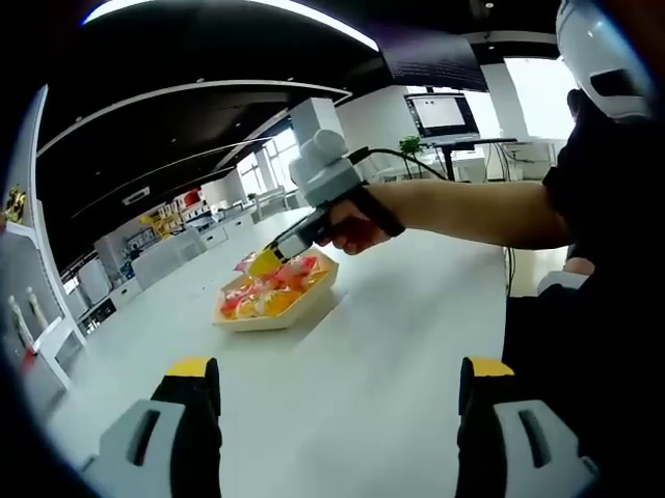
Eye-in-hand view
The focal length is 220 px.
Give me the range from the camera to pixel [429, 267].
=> 0.286 metres or so.
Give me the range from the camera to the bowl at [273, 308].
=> 0.239 metres or so.
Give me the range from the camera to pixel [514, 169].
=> 2.917 metres or so.
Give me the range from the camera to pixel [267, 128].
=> 4.498 metres or so.
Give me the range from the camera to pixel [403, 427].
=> 0.109 metres or so.
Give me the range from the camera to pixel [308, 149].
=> 0.211 metres or so.
